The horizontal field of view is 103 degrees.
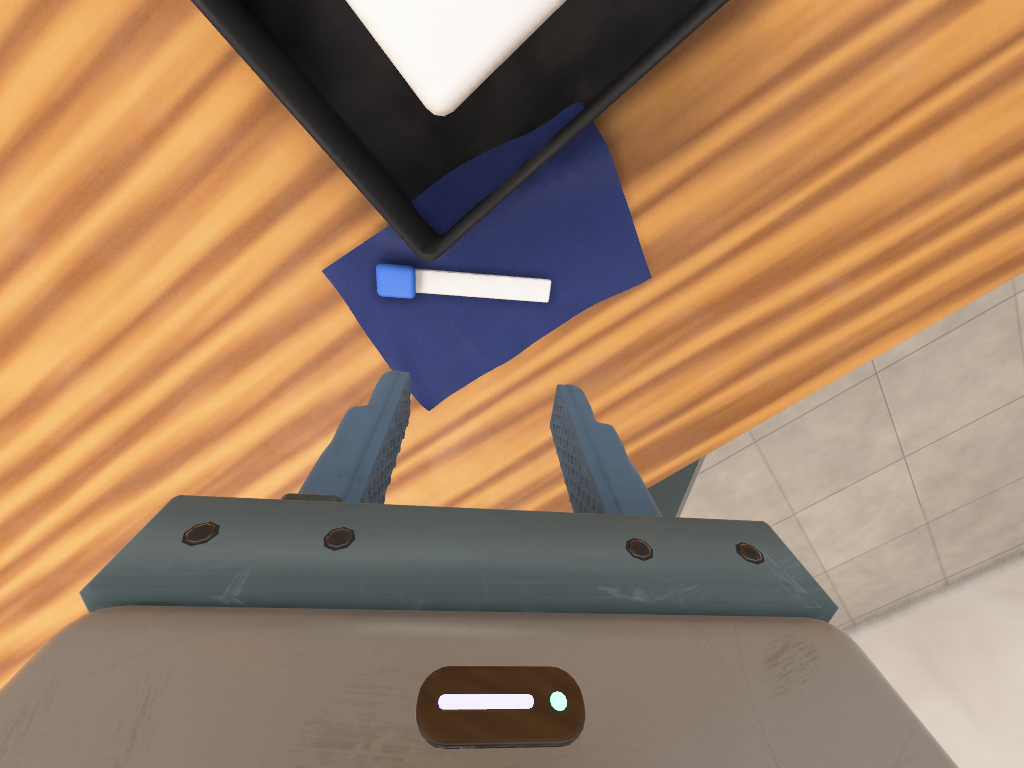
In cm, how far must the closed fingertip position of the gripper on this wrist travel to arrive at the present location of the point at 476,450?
22.7

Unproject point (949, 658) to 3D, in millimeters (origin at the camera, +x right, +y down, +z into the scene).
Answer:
(1697, 1065, 1588)

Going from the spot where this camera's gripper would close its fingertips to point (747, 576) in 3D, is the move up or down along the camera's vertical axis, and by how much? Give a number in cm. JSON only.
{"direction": "down", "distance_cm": 2.6}

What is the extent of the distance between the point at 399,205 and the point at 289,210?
0.320 feet

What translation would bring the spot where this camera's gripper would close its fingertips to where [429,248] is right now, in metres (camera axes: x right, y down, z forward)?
(-0.036, -0.084, 0.072)

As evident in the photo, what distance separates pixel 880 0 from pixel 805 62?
1.98 inches

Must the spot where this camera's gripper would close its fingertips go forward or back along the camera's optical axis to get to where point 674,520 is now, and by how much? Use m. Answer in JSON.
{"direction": "back", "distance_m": 0.084}

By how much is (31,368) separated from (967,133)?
723mm

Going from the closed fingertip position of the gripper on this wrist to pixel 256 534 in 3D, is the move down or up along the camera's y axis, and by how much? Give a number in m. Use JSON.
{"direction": "down", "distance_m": 0.017}

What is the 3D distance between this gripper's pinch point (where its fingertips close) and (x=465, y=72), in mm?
147

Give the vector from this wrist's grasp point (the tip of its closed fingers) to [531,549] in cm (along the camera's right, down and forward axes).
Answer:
(1.5, 2.1, -9.5)

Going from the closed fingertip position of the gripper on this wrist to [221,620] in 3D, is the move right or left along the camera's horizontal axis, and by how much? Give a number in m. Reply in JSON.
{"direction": "left", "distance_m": 0.025}

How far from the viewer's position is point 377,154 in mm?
269

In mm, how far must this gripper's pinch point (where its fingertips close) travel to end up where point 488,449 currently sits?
227

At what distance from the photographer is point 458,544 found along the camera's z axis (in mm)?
68

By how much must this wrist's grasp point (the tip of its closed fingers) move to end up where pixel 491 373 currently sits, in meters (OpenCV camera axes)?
(-0.006, -0.015, 0.186)

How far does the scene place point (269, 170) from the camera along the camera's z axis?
0.273 m

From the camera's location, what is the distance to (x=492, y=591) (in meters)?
0.061

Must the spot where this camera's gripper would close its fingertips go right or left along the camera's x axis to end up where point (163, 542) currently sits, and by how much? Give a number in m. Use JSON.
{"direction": "left", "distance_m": 0.041}

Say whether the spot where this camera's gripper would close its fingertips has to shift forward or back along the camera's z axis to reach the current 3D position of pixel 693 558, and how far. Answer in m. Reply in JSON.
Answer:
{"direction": "back", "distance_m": 0.092}
